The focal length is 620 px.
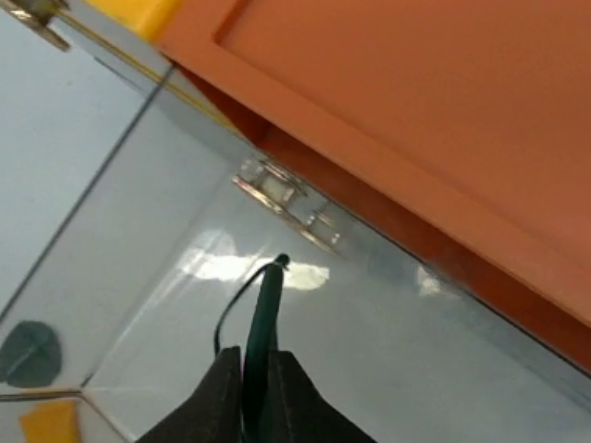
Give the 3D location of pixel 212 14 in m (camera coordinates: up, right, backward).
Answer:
(0.048, -0.020, -0.147)

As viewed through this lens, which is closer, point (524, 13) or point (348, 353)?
point (524, 13)

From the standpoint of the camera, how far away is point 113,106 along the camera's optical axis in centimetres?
43.7

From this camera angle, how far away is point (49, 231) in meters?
0.428

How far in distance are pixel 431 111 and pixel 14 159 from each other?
40.3 cm

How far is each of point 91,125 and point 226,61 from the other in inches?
12.81

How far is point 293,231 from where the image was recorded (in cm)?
37.7

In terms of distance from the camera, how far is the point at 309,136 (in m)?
0.132

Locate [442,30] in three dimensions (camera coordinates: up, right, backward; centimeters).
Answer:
(3.9, 3.0, -13.2)

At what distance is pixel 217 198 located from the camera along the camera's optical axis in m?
0.396

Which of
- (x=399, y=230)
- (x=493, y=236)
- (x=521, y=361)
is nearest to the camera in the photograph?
(x=493, y=236)

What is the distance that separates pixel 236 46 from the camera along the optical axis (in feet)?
0.477

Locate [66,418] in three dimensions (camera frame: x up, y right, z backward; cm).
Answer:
(-12.8, -14.9, -38.1)

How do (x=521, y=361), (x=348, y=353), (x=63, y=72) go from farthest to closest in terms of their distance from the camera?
(x=63, y=72), (x=348, y=353), (x=521, y=361)

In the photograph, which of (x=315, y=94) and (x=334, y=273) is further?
(x=334, y=273)

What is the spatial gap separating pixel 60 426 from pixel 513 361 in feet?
0.915

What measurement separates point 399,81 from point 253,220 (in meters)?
0.260

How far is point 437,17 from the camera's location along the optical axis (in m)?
0.133

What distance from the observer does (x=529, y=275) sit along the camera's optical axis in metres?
0.113

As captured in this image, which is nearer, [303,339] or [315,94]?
[315,94]

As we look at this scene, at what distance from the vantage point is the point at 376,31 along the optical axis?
0.136m

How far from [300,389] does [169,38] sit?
90mm
